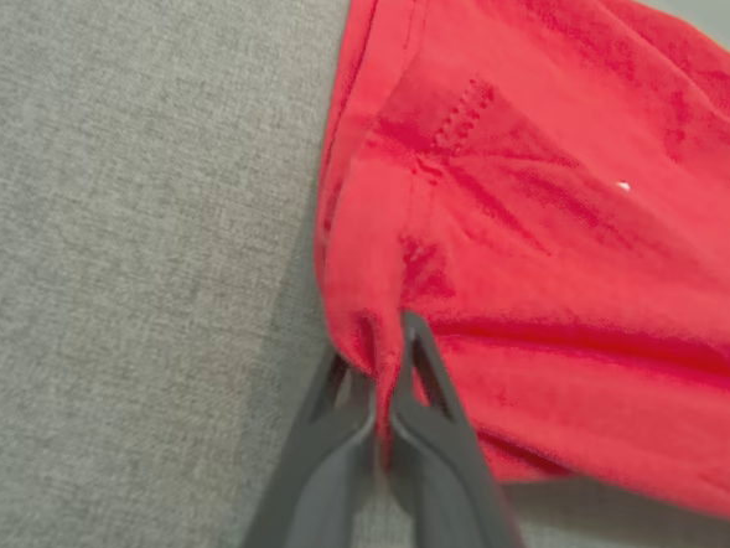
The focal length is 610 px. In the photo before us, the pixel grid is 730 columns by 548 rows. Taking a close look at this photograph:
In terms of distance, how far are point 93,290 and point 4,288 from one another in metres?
0.015

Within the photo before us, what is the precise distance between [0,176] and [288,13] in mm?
93

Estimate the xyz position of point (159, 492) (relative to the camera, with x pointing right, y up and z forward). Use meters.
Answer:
(-0.035, -0.037, 0.100)

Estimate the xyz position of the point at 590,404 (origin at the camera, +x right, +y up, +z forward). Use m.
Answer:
(0.047, -0.027, 0.125)

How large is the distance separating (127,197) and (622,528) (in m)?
0.127

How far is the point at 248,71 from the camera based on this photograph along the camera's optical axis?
153 mm

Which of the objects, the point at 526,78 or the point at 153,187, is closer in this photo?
the point at 153,187

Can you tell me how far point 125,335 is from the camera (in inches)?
4.34

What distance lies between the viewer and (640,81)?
20.1cm

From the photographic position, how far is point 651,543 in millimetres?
131

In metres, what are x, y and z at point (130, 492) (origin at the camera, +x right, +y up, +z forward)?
(-0.039, -0.036, 0.099)

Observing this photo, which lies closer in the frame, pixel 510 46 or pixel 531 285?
pixel 531 285

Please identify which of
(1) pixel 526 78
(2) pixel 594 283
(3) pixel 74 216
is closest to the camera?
(3) pixel 74 216

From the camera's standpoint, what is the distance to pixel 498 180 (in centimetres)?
14.6

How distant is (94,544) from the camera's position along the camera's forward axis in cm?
9.4

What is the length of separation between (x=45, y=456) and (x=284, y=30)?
0.123 meters

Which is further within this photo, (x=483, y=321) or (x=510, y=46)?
(x=510, y=46)

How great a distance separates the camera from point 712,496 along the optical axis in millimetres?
125

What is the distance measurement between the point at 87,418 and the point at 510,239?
0.096m

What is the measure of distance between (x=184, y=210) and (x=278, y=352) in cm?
3.6

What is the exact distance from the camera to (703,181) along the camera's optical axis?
0.192m

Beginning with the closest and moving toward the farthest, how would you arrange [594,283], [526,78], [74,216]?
[74,216] < [594,283] < [526,78]

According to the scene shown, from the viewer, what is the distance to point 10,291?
106 mm
